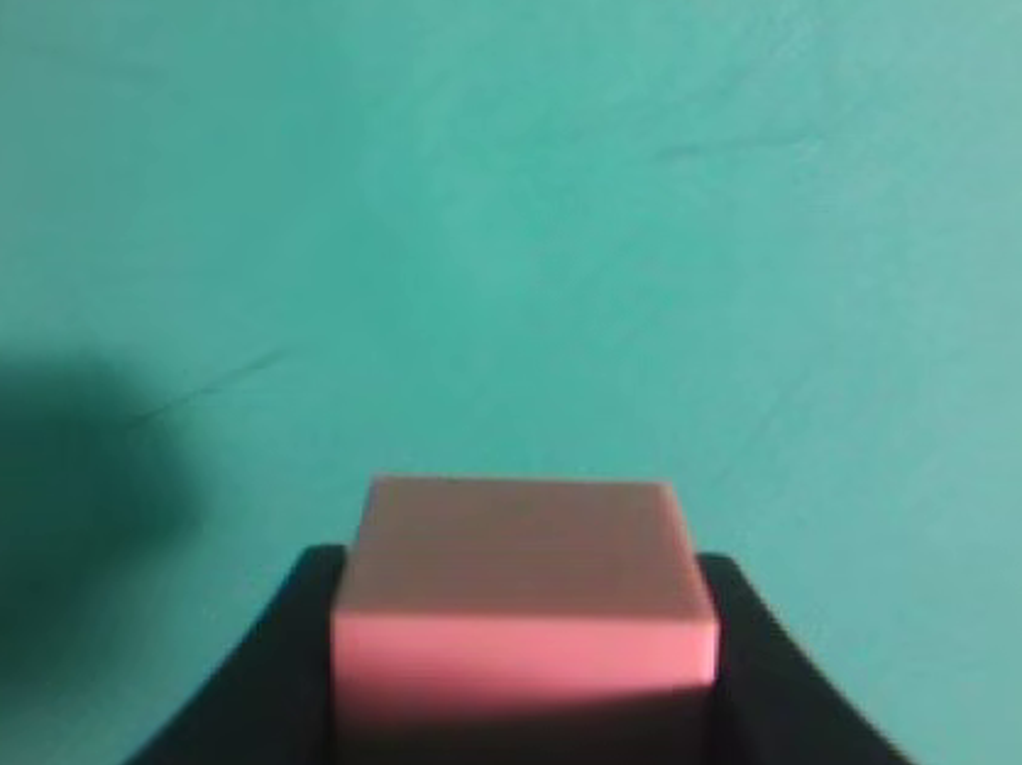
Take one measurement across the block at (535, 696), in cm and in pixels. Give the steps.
Physical span: about 2.8 cm
Edge pixels: (336, 696), (705, 696)
Apparent span = 705 - 336 = 369 px
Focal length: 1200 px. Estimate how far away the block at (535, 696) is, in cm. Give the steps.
Distance from the camera = focal length * physical span / apparent span = 1200 * 2.8 / 369 = 9.1 cm
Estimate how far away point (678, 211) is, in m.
0.20
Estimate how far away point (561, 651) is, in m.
0.09
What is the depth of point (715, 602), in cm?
10.5
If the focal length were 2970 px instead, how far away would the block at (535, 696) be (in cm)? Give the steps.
Distance from the camera = focal length * physical span / apparent span = 2970 * 2.8 / 369 = 22.5 cm
